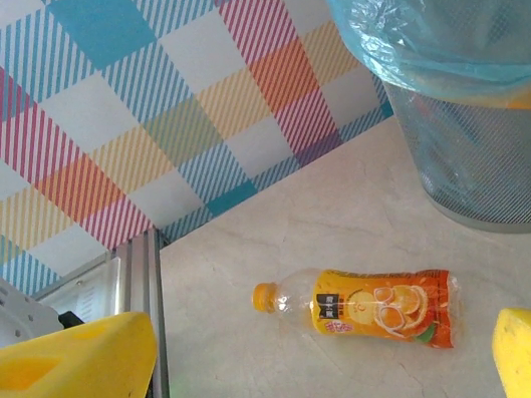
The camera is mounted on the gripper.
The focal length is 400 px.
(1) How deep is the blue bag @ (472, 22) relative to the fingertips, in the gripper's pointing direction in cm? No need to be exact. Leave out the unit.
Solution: 20
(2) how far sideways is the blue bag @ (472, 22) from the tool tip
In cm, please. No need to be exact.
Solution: right: 10
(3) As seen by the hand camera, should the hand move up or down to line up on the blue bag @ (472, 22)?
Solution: up
